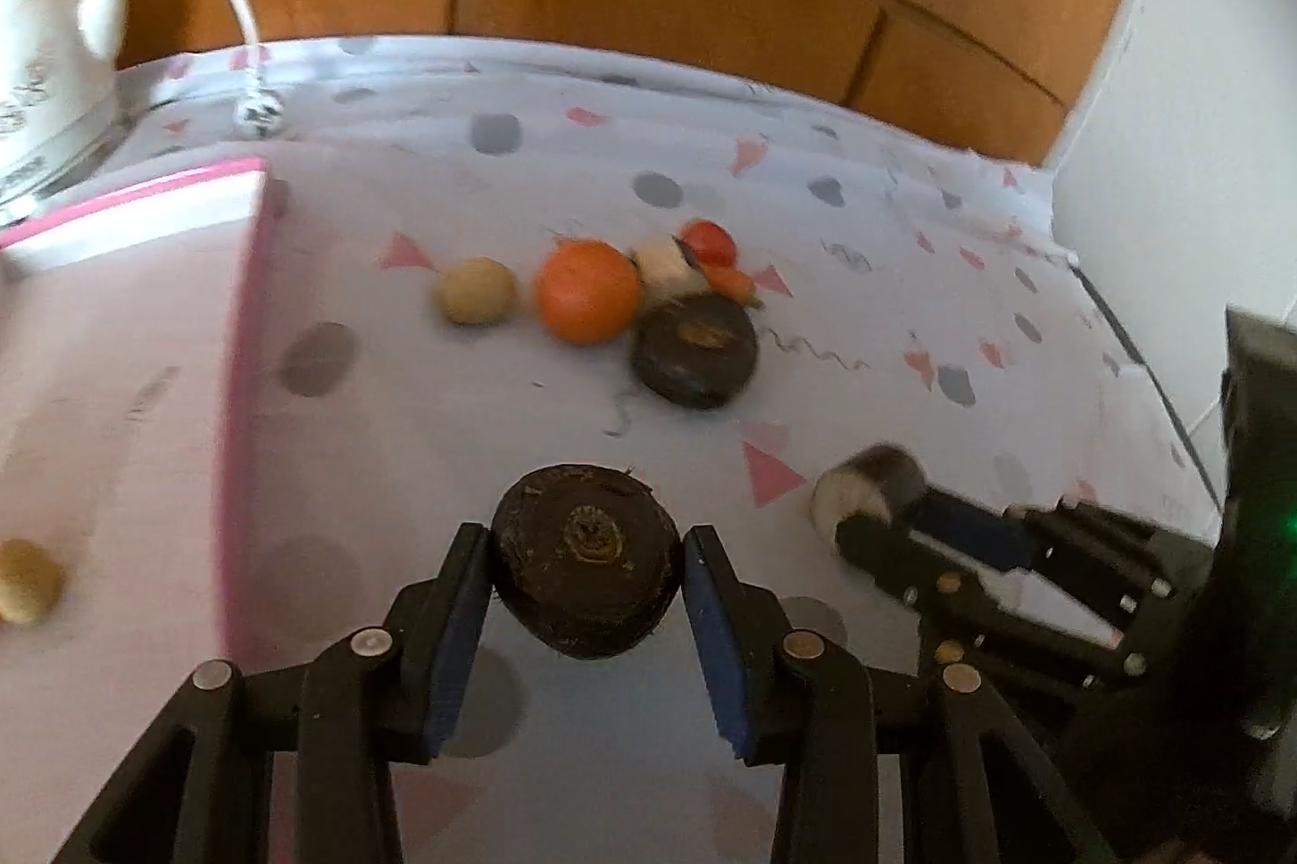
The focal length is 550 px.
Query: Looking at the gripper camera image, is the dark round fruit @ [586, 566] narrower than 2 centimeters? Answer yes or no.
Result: No
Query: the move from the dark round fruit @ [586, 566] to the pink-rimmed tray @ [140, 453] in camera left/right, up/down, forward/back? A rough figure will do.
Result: Left: 15 centimeters, then up: 1 centimeter, then forward: 3 centimeters
